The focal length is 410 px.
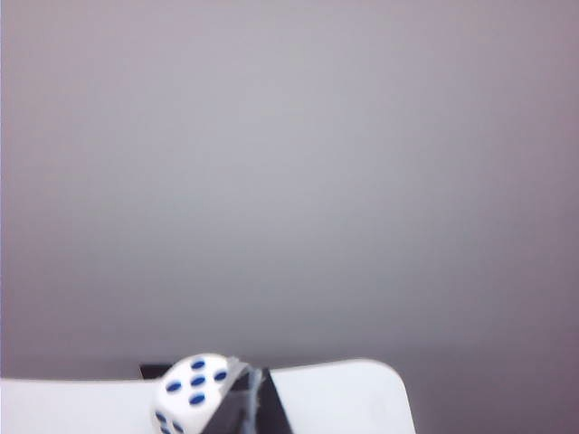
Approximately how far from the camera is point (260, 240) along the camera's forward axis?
0.82m

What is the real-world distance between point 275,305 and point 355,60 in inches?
20.04

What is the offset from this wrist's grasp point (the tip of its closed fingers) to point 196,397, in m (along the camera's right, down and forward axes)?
(-0.086, 0.138, 0.304)

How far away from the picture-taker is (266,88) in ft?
2.36

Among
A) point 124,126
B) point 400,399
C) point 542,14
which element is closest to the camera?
point 400,399

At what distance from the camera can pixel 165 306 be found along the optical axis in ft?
2.99

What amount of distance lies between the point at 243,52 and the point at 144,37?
174 mm

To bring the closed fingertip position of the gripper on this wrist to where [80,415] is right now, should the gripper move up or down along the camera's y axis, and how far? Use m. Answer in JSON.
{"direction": "down", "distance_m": 0.205}

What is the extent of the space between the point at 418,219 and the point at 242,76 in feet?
1.35

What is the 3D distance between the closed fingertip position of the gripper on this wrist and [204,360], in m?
0.38

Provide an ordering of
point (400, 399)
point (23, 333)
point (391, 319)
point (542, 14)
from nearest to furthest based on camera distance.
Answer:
point (400, 399), point (542, 14), point (391, 319), point (23, 333)

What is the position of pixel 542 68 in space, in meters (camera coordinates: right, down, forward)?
(0.400, -0.239, 0.667)

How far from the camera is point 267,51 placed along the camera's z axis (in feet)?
2.29

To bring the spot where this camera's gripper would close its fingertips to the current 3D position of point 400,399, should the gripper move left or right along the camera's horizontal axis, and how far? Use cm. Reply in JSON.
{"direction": "right", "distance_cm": 13.1}

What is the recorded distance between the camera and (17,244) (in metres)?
0.90

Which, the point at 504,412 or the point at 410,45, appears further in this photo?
the point at 504,412

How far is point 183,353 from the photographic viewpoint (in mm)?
956

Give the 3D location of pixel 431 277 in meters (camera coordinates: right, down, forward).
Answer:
(0.271, 0.121, 0.813)

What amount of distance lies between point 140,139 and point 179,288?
12.75 inches

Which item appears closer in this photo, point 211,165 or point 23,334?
point 211,165

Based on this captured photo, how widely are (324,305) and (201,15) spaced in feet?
1.94

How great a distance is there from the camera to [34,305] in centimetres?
95.4

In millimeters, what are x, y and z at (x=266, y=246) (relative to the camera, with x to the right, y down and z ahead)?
(-57, 62, 829)

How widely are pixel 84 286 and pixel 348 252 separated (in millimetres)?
587

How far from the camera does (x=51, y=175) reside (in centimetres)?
82.8

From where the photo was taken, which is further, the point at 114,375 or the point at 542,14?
the point at 114,375

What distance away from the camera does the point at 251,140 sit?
0.76m
